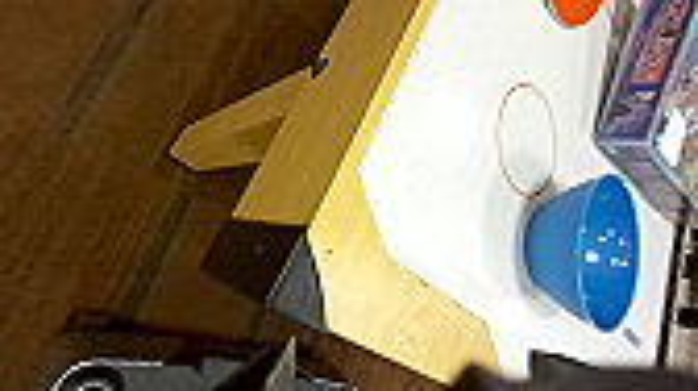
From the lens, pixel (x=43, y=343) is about 789 mm away.
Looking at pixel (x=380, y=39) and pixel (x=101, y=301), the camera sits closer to pixel (x=380, y=39).
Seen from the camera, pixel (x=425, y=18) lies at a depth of 292 mm.
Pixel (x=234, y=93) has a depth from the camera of 1023 mm.
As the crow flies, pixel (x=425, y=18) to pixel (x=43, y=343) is 968 mm.
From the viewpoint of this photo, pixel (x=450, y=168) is 341 mm away.
